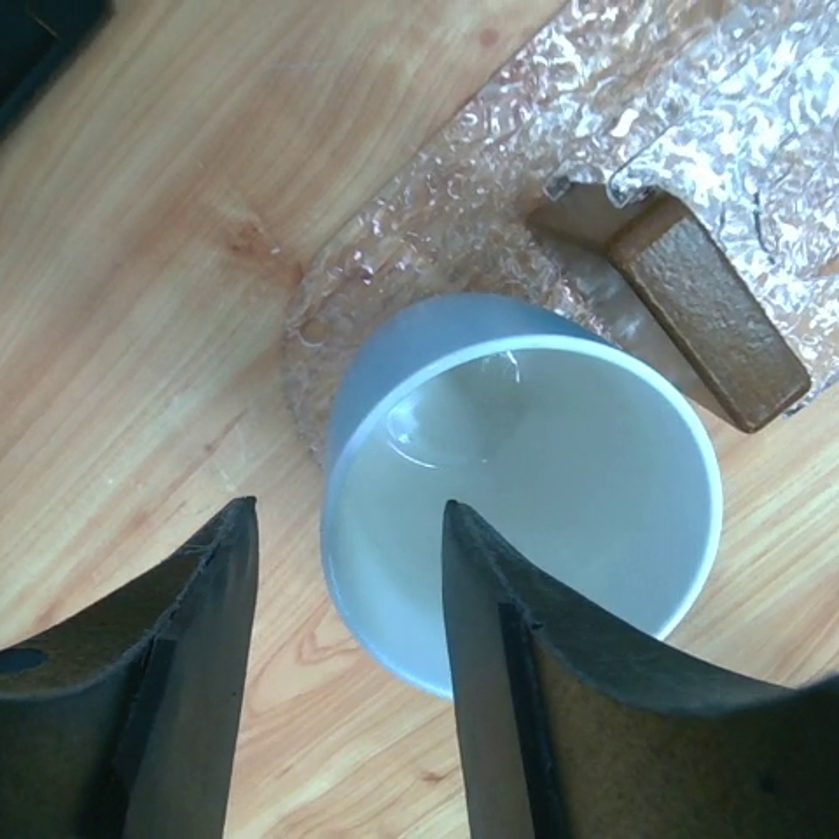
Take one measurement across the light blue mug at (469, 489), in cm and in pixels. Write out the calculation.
Physical size ≈ 7.6 cm
Edge pixels: (321, 533), (700, 421)
Size in pixels = √((700 − 321)² + (533 − 421)²) = 395 px
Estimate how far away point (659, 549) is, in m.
0.167
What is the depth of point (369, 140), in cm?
22.6
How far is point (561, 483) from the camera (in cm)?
21.1
